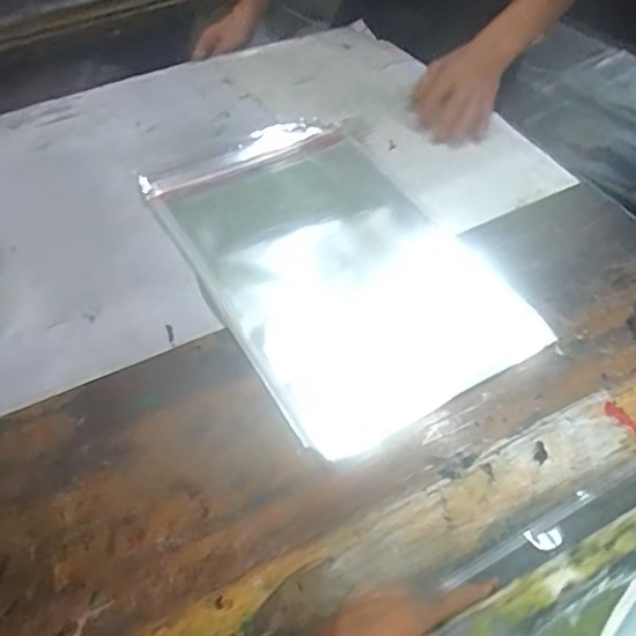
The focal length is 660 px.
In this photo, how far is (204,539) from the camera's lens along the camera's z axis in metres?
0.495

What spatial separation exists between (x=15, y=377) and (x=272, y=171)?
1.173ft

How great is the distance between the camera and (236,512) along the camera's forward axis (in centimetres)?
51.0

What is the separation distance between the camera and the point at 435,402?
1.876ft

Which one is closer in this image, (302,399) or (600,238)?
(302,399)

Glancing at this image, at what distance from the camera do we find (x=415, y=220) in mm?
728

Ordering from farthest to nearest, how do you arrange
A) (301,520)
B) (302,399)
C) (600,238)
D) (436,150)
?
(436,150) → (600,238) → (302,399) → (301,520)

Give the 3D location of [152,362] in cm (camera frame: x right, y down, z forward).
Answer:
(-15.3, 4.1, 60.9)

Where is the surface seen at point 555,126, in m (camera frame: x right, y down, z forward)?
(0.510, -0.411, 1.418)

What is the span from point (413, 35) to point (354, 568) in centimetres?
85.0

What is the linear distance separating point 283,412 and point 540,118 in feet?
3.714

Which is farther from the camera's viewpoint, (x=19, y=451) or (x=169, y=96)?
(x=169, y=96)

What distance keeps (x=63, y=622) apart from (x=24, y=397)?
0.201 meters

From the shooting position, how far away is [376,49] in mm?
1005

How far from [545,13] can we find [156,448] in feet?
2.458

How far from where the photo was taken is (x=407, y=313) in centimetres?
63.4

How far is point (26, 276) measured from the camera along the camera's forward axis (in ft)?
2.135

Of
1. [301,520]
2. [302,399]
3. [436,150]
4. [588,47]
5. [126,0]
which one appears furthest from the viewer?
[588,47]

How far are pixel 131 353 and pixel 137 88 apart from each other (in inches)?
17.86

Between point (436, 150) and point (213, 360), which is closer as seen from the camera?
point (213, 360)

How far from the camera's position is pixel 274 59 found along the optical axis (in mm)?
936

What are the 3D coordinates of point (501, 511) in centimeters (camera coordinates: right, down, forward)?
(14.1, 14.9, 51.0)

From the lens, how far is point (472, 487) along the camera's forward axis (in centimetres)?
52.3
